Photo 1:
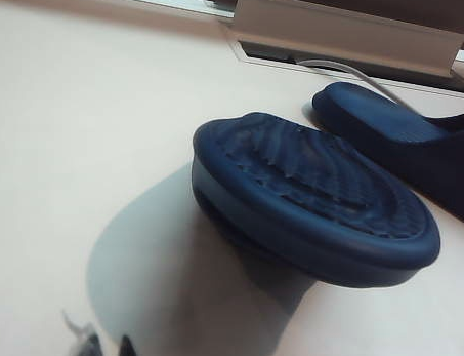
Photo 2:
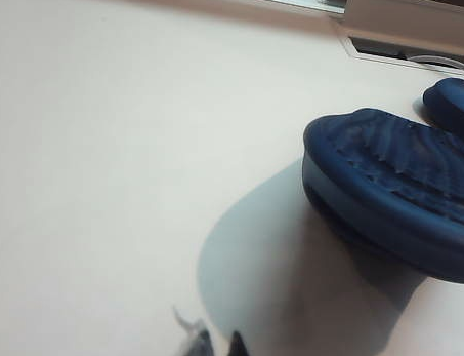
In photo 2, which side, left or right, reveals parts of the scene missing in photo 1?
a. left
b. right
a. left
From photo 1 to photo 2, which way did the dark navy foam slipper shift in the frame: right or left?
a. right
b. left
a. right
